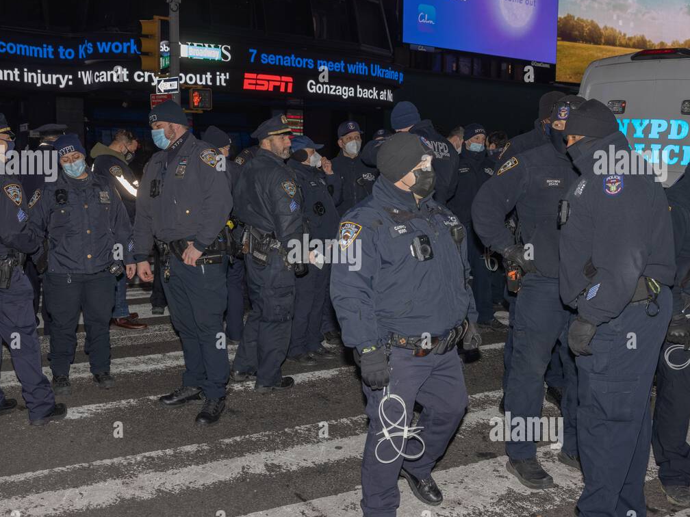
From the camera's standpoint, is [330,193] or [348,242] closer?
[348,242]

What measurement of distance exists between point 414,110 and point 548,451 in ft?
12.4

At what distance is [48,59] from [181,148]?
15634mm

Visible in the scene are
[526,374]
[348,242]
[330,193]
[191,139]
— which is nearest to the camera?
[348,242]

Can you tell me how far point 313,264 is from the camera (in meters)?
8.28

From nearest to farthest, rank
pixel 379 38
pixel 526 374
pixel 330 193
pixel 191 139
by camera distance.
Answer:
pixel 526 374, pixel 191 139, pixel 330 193, pixel 379 38

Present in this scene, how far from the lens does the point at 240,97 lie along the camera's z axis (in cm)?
2195

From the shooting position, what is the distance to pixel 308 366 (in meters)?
8.23

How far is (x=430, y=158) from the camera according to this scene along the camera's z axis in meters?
4.48

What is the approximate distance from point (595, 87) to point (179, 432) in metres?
5.87

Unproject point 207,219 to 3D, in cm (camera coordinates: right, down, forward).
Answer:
(-112, -31, 650)

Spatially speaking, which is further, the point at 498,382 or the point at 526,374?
the point at 498,382

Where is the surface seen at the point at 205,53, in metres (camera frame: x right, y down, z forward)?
(-3.57, -5.22, 20.44)

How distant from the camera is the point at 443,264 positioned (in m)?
4.43

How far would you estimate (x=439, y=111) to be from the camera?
28.2 metres

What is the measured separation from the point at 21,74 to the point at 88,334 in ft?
48.2

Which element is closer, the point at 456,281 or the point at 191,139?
the point at 456,281

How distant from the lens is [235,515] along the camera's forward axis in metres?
4.68

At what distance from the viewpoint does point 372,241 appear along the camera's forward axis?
14.1 ft

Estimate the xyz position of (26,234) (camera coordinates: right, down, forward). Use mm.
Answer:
(-2557, -195, 6356)

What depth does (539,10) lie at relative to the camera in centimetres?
3300

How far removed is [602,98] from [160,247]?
5100 millimetres

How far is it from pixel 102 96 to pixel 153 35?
27.2ft
